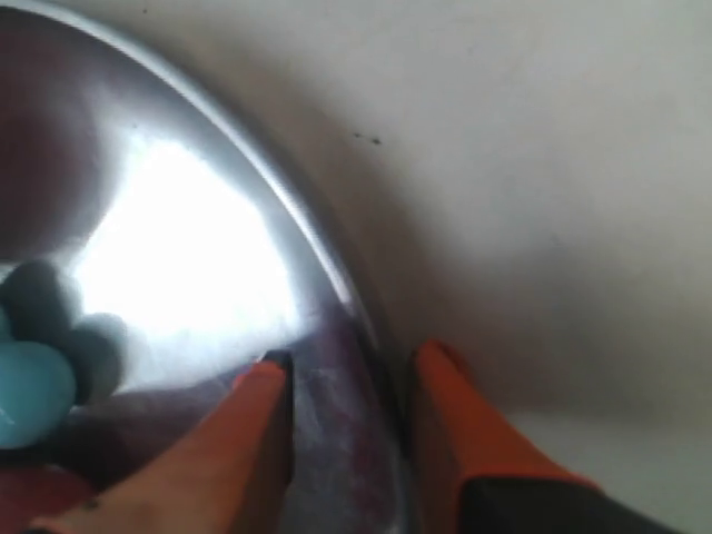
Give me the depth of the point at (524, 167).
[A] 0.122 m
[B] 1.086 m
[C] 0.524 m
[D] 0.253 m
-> A
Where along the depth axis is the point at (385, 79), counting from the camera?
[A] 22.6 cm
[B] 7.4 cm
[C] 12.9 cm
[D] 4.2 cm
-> C
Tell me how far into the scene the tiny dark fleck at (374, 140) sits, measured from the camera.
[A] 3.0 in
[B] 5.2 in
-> B
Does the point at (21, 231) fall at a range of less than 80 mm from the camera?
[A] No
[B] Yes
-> A
